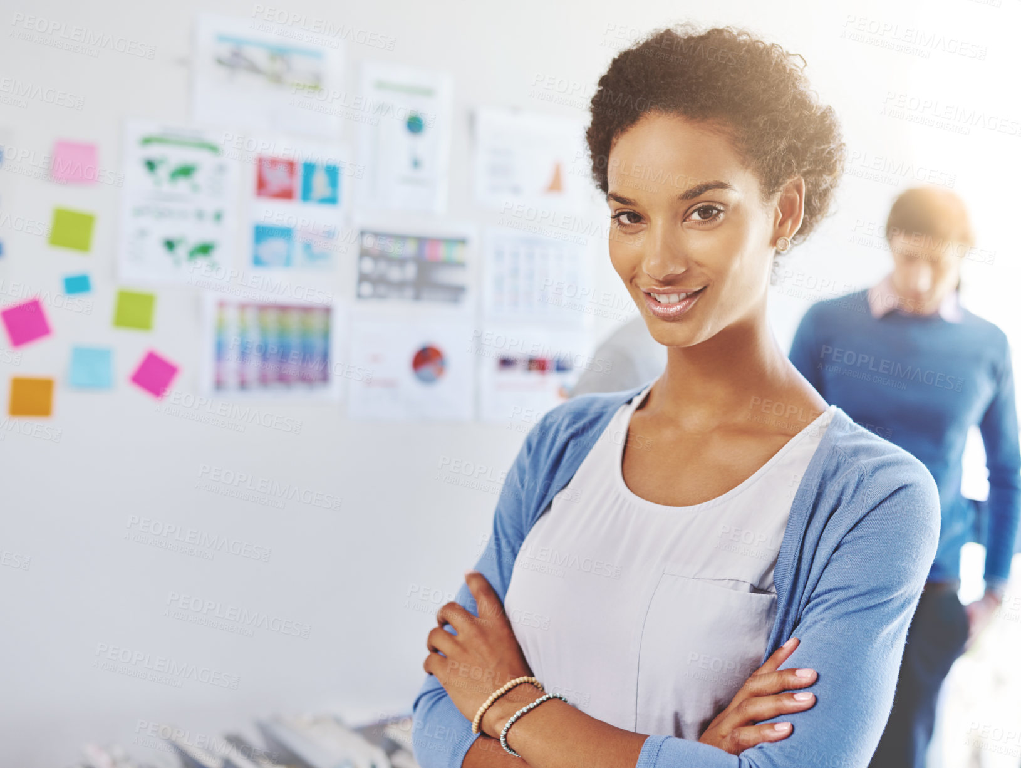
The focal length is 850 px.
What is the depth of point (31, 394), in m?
1.963
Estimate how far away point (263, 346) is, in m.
2.176
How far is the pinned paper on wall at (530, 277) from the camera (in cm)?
249.2
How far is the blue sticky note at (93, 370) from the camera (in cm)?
200.8
